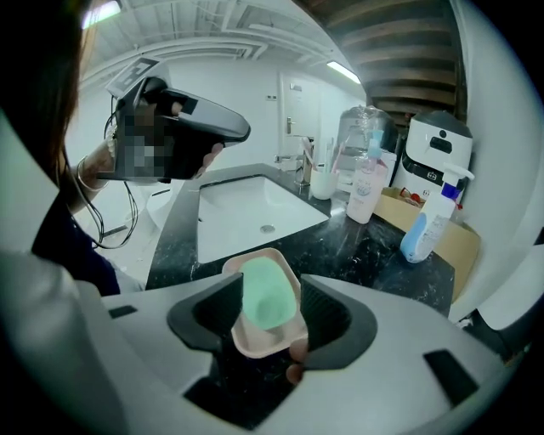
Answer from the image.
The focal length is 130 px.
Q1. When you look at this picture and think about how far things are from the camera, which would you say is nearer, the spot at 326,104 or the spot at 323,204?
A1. spot at 323,204

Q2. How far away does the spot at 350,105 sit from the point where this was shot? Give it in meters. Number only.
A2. 2.51

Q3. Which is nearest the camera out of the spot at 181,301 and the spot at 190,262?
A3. spot at 181,301

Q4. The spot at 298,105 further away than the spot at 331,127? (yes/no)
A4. no

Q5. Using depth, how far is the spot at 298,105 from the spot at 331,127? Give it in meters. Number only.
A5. 1.08

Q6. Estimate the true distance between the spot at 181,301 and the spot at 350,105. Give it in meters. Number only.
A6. 4.39

